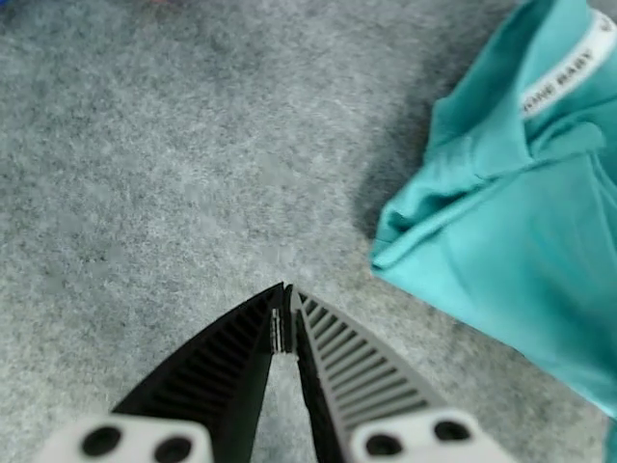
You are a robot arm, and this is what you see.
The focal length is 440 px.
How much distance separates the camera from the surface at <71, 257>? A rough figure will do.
~7in
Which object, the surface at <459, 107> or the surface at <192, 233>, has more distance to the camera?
The surface at <192, 233>
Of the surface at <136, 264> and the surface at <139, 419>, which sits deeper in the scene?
The surface at <136, 264>
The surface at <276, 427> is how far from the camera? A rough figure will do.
~9in
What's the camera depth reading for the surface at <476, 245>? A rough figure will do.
~6in
